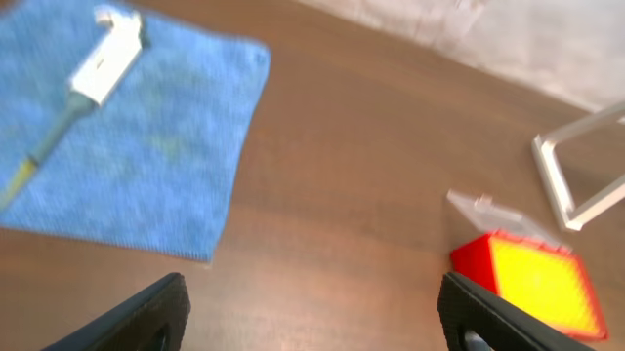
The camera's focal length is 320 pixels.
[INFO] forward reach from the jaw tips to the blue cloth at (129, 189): 0.176 m.
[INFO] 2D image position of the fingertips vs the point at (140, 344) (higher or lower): Higher.
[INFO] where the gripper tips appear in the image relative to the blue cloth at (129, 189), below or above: Below.
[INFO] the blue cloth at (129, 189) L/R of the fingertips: Left.
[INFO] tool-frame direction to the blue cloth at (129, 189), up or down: Down.
